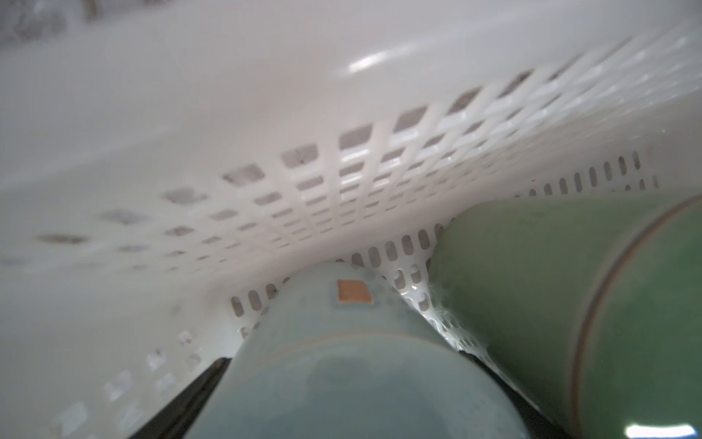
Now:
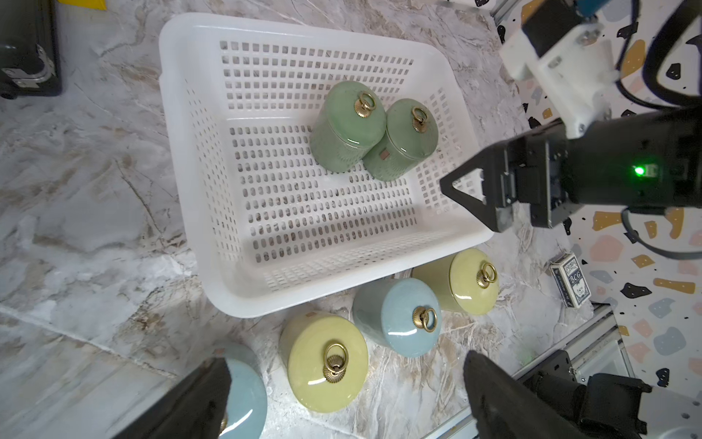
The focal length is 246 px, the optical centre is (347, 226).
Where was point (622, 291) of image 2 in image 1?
out of view
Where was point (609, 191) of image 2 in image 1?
moved
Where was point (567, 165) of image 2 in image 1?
moved
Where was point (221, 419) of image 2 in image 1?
on the gripper
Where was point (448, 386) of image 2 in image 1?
out of view
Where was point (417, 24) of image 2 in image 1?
out of view
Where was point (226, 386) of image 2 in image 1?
on the gripper
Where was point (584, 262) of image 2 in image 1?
out of view
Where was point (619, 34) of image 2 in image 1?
out of view
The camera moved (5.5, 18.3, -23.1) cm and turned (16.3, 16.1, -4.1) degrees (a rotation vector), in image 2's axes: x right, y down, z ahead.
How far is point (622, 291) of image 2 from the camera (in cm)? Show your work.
In image 1: out of view, so can't triangulate
Depth ≈ 54.0 cm
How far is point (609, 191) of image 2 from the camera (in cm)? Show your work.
In image 1: it moved, so can't triangulate
Depth ≈ 16.1 cm
